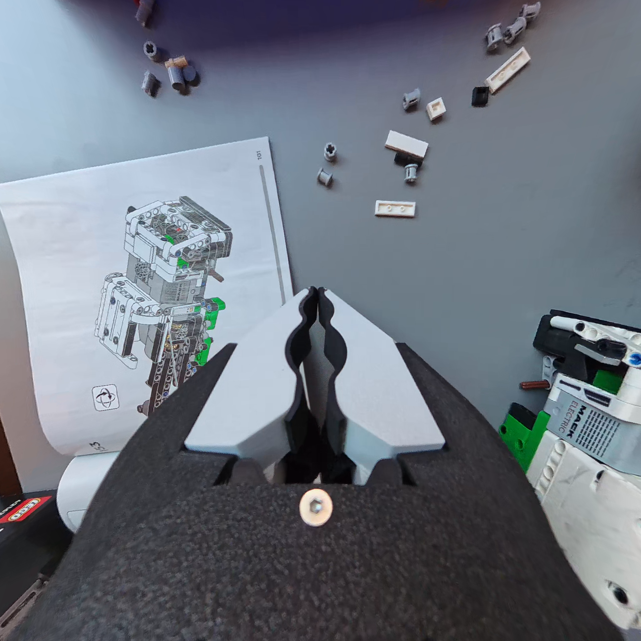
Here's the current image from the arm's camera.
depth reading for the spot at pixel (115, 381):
17 cm
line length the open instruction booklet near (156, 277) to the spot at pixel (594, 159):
28 cm
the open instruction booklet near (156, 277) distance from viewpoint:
17 cm
